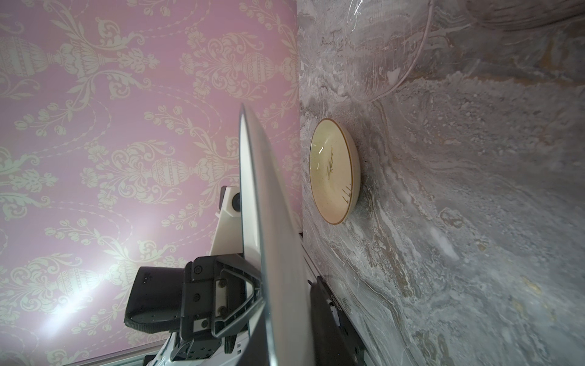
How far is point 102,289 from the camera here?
610mm

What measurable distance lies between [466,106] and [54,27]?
829mm

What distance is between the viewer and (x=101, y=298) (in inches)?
24.12

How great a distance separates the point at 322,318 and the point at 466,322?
20.0 centimetres

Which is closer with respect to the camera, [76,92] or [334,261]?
[334,261]

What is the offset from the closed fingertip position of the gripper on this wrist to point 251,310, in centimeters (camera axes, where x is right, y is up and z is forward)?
(-3.3, -4.8, 6.9)

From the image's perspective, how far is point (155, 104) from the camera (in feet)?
1.862

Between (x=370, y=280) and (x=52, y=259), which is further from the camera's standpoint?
(x=52, y=259)

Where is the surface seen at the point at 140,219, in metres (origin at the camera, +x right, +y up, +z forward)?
(-0.454, -0.112, 0.606)

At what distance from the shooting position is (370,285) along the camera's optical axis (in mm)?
324

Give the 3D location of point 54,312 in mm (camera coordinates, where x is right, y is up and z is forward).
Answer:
(-685, -356, 586)

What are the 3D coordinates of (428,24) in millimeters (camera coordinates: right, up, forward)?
(128, 138, 197)

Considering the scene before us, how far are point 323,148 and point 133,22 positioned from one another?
57.9cm

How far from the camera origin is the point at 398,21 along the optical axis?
0.757 ft

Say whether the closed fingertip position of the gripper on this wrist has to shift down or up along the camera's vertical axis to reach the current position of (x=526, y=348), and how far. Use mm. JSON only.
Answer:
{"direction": "down", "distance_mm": 63}

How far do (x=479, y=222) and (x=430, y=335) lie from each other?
13.8cm

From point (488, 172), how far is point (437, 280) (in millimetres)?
113

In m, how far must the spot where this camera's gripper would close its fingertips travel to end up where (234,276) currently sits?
0.125

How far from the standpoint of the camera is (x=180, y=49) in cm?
56.3

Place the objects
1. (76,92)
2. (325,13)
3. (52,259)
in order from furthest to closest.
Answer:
(52,259) → (76,92) → (325,13)

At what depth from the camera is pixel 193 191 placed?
2.077 ft

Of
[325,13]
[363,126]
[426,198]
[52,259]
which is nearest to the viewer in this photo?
[426,198]

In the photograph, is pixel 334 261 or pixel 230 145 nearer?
pixel 334 261

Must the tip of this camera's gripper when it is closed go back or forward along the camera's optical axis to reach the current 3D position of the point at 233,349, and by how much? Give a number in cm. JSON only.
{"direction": "back", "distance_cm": 3.3}

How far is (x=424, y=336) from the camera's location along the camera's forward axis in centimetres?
23.0

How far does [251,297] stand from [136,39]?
67.6 centimetres

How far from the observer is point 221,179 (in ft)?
2.132
